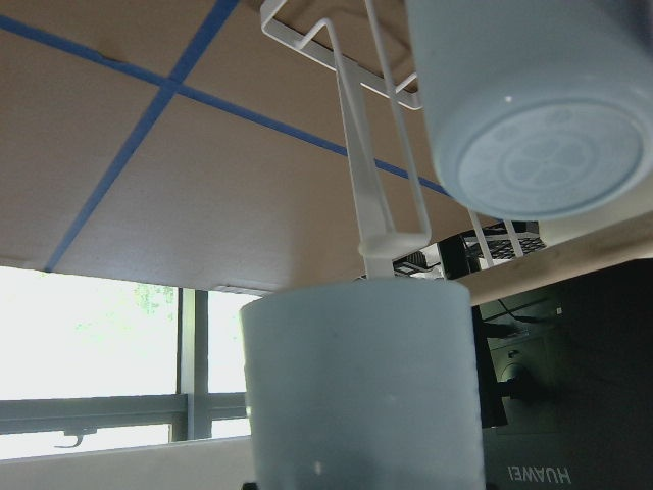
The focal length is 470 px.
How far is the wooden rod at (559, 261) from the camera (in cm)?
16.6
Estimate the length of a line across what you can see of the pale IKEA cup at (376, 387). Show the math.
True span ≈ 6.2 cm
Opposite edges: (247, 398), (477, 380)
Apparent span = √((477 - 247)² + (398 - 380)²) = 231 px
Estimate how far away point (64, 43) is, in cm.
26.9
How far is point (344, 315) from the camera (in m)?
0.11
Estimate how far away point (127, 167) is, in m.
0.39
